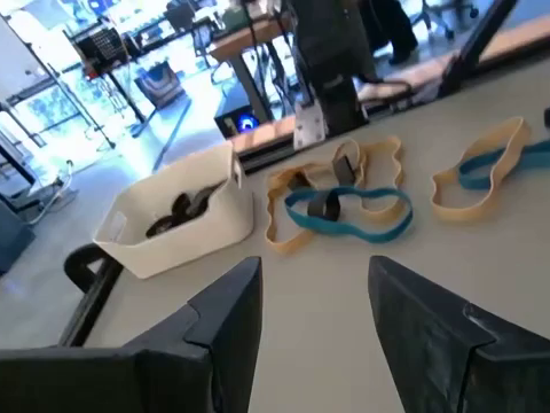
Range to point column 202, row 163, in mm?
542 mm
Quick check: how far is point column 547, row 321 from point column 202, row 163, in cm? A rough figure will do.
44 cm
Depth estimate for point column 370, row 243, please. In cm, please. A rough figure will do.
37 cm
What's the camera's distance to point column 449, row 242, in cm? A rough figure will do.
33 cm
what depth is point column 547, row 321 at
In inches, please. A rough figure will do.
10 in
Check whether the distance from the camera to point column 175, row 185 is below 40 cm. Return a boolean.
false
